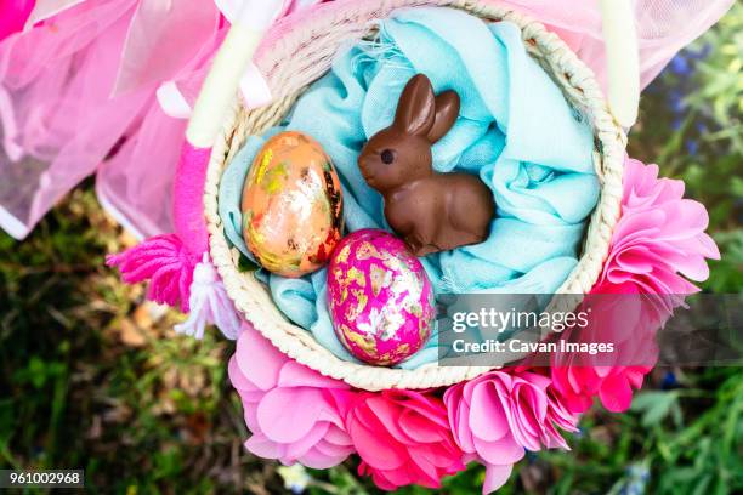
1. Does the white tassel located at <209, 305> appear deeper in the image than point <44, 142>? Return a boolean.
False
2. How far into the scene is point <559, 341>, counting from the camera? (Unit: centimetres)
44.3 centimetres.
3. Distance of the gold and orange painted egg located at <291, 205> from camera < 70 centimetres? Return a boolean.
True
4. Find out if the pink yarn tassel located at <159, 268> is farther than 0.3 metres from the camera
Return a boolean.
True
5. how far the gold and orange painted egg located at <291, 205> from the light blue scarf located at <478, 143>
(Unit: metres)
I get 0.094 metres.
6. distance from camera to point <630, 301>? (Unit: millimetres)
Roughly 435 millimetres from the viewpoint.
